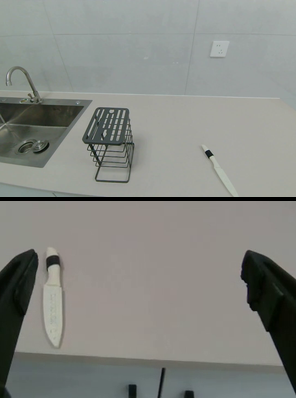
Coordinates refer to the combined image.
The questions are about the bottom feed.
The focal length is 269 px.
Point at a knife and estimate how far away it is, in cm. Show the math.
Position in the image: (52, 299)
Edges: (41, 298), (62, 297)
Span in pixels = sqrt((62 - 41)**2 + (298 - 297)**2) = 21 px
True span ~ 2.9 cm
Depth = focal length * true span / span in pixels = 269 * 2.9 / 21 = 37.1 cm
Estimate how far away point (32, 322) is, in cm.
34.8
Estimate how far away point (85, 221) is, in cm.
53.4
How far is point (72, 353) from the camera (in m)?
0.317
